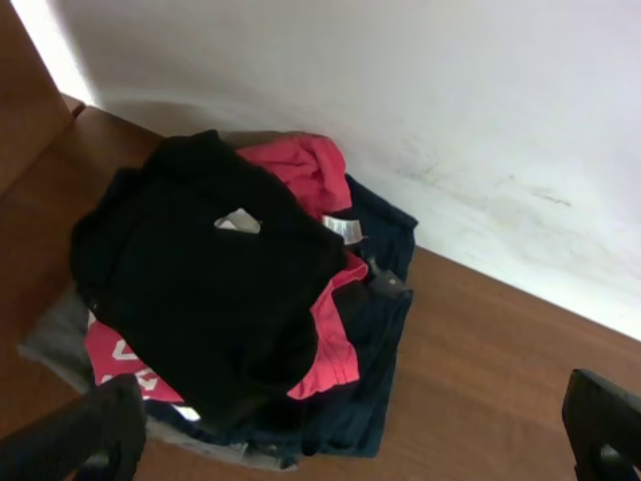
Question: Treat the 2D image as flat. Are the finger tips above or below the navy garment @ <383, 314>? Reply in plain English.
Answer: The finger tips appear below the navy garment @ <383, 314> in the 2D image.

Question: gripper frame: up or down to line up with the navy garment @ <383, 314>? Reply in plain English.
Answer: To aim directly at the navy garment @ <383, 314>, the end effector must shift, in its own frame, down.

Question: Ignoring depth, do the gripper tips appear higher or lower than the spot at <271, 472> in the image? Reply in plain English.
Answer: The gripper tips are higher in the image.

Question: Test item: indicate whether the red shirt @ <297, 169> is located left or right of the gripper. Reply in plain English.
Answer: Horizontally, the red shirt @ <297, 169> is offset from the gripper to the left.

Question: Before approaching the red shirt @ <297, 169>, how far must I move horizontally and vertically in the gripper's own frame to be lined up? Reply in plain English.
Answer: Aligning the claw with the red shirt @ <297, 169> in the end effector's frame takes 58 mm to the left and 50 mm down.

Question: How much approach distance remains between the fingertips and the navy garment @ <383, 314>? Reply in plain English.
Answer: The approach depth from the fingertips to the navy garment @ <383, 314> is about 270 mm.

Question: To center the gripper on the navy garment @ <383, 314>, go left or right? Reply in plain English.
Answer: In the photo, the navy garment @ <383, 314> is found to the right of the gripper.

